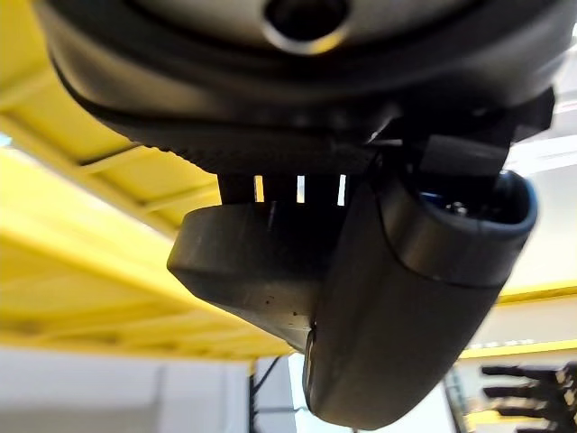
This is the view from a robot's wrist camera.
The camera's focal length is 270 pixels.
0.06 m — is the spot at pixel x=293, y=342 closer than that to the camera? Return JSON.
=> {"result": false}
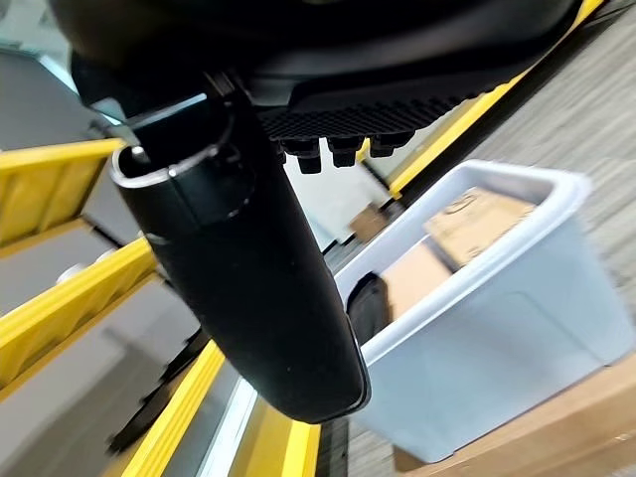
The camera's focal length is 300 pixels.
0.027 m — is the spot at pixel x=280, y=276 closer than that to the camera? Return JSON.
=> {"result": false}
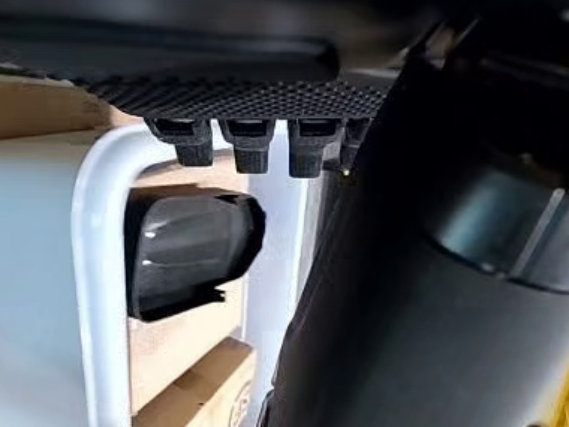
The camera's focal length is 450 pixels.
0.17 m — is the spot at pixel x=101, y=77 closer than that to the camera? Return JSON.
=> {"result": true}
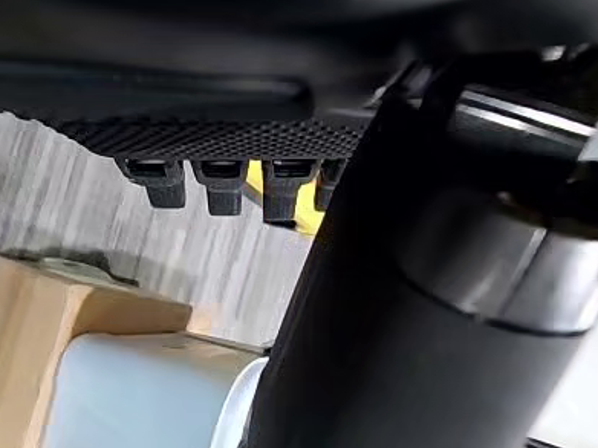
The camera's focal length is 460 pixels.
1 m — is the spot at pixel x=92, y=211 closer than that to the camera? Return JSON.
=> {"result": true}
